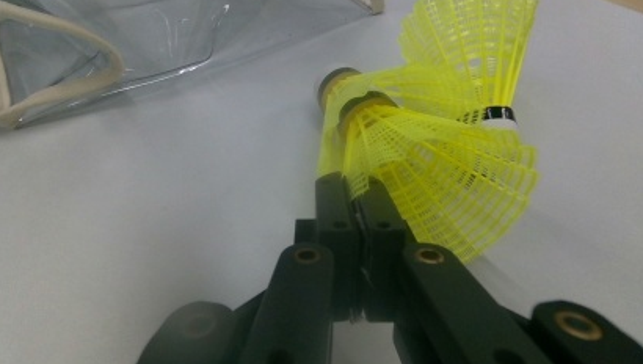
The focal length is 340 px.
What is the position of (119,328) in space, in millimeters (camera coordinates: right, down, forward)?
(-69, 50, 115)

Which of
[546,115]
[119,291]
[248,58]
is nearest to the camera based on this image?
[119,291]

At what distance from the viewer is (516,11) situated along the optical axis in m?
0.15

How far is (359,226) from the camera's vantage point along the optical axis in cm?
8.0

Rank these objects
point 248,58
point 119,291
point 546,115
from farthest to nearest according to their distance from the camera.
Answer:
point 248,58
point 546,115
point 119,291

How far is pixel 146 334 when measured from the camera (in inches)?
4.46

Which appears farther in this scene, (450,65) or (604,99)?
(604,99)

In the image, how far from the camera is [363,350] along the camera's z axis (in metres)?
0.11

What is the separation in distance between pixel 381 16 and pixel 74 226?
229mm

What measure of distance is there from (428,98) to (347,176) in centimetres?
6.6

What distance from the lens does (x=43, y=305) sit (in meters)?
0.12

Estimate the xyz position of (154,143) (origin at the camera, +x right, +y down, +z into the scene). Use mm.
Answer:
(-83, -19, 168)

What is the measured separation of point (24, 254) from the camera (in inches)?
5.16

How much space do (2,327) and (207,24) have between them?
0.675ft

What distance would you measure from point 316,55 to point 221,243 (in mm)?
137

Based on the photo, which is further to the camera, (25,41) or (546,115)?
(25,41)

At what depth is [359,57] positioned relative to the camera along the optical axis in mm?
214

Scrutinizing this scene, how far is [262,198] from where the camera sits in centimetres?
14.8

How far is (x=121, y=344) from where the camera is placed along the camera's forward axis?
111 millimetres

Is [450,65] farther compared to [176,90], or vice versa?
[176,90]

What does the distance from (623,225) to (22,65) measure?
323mm

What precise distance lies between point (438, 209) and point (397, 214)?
57 mm

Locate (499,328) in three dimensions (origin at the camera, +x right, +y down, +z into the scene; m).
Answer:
(0.027, 0.022, 0.051)
